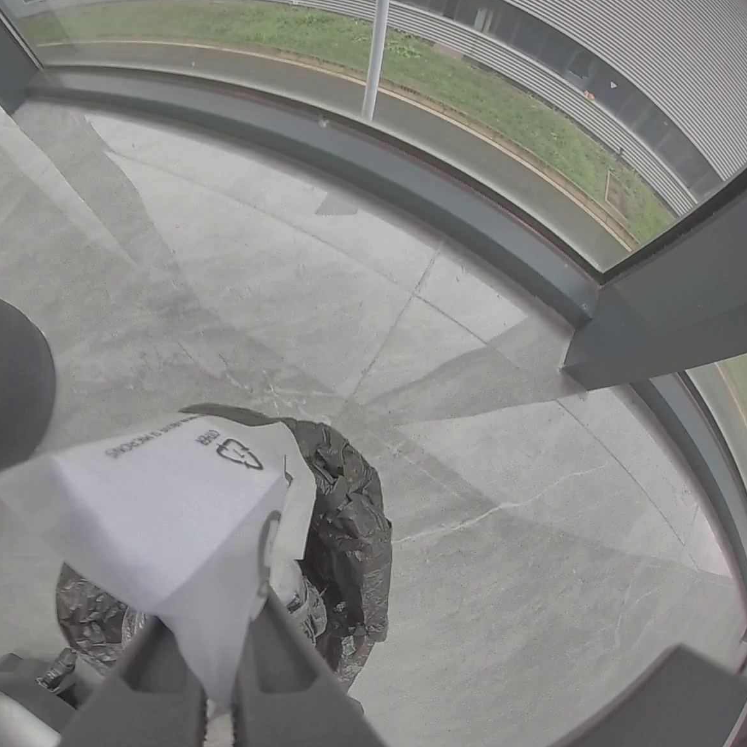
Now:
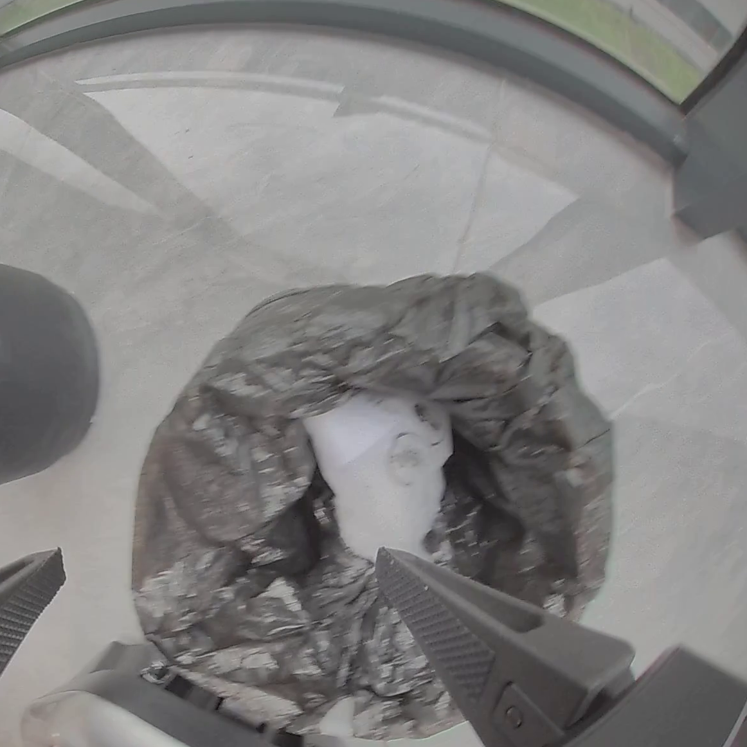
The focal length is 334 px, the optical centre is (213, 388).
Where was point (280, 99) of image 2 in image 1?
[257, 224]
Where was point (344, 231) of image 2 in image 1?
[276, 347]
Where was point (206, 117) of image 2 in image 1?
[195, 220]
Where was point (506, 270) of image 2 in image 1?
[394, 399]
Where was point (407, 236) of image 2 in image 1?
[324, 361]
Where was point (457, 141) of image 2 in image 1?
[385, 292]
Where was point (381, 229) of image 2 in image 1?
[305, 352]
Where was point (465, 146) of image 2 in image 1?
[390, 297]
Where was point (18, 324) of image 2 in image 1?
out of view
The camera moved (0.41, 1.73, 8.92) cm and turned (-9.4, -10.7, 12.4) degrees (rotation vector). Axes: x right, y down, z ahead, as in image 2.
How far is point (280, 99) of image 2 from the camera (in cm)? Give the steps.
Match in image 1: (257, 224)
Lens distortion: too large to triangulate
Depth ~ 35.1 cm
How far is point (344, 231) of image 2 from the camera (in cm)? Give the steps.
Match in image 1: (276, 347)
Lens distortion: too large to triangulate
Depth ~ 34.1 cm
